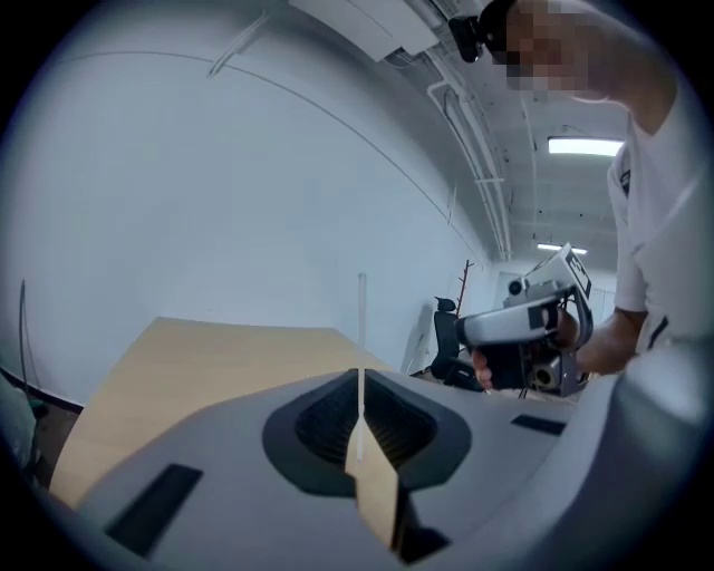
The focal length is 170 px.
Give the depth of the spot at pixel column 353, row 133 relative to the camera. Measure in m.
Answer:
0.901
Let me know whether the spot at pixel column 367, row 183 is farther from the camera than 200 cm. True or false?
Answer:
false
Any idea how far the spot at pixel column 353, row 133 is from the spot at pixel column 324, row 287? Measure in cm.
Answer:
105.9
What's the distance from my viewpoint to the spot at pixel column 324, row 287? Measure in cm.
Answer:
101.2
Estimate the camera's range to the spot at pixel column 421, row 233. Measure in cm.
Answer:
154.8
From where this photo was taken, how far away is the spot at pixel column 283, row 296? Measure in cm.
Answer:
86.5
